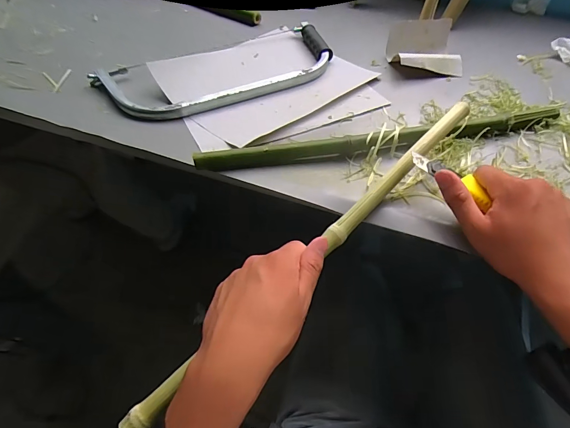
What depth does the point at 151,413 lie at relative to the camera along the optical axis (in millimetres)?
283

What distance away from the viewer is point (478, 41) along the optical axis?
0.694 meters

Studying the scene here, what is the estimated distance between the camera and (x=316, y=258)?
0.313 m

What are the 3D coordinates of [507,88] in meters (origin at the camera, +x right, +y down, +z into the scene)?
(0.337, -0.189, 0.503)

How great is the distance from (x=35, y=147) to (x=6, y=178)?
9.3cm

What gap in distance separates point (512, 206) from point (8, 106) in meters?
0.619

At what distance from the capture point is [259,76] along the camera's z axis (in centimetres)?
56.9

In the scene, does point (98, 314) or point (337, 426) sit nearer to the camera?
point (337, 426)

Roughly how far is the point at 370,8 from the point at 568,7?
0.383 m

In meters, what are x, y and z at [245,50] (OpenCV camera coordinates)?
(-0.062, -0.271, 0.587)

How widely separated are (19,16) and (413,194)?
0.793 m

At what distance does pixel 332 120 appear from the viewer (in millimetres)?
473

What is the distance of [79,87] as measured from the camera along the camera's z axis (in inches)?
21.40

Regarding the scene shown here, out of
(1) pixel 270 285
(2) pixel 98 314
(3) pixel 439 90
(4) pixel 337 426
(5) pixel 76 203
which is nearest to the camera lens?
(1) pixel 270 285

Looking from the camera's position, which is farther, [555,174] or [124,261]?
[124,261]

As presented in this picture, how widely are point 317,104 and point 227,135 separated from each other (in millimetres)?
138

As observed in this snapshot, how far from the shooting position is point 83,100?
51.6 centimetres

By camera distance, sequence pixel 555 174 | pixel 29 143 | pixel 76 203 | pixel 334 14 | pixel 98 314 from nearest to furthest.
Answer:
pixel 555 174 → pixel 334 14 → pixel 29 143 → pixel 76 203 → pixel 98 314

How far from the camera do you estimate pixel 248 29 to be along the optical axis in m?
0.667

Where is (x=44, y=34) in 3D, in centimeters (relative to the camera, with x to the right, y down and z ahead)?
(-41.8, -31.3, 64.8)

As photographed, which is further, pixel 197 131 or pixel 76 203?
pixel 76 203

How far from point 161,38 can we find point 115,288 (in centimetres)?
81.3

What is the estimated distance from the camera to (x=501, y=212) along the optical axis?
29.0 cm
